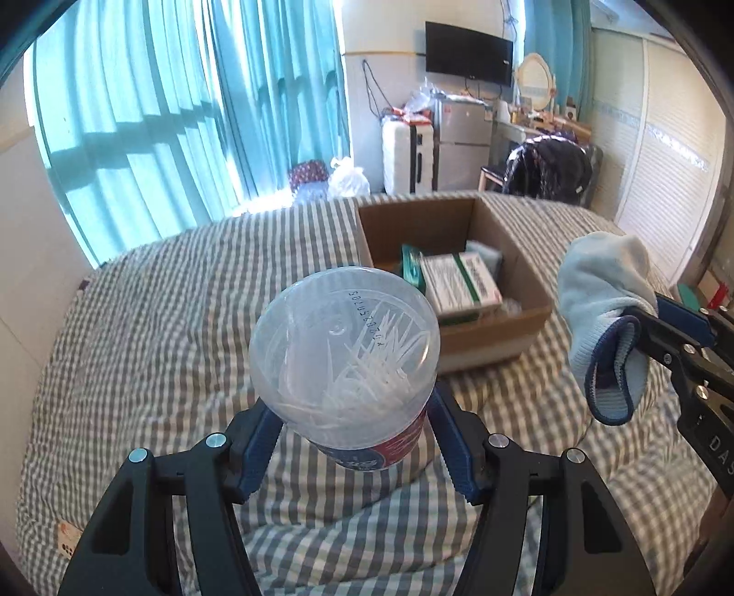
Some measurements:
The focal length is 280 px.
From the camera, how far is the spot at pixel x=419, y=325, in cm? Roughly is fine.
9
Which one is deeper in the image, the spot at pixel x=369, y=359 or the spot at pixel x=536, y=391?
spot at pixel x=536, y=391
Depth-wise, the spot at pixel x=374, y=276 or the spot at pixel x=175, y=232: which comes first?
spot at pixel x=374, y=276
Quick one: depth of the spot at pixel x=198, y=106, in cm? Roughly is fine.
118
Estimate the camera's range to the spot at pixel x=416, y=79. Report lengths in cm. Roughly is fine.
146
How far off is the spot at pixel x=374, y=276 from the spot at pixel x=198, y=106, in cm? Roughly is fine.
194
